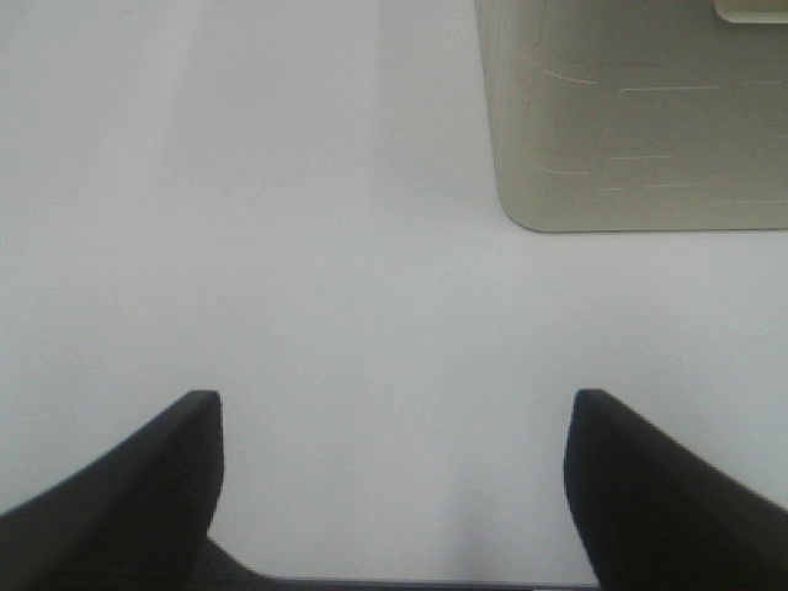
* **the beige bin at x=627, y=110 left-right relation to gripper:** Right.
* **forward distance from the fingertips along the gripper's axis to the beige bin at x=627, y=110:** 21.6 centimeters.
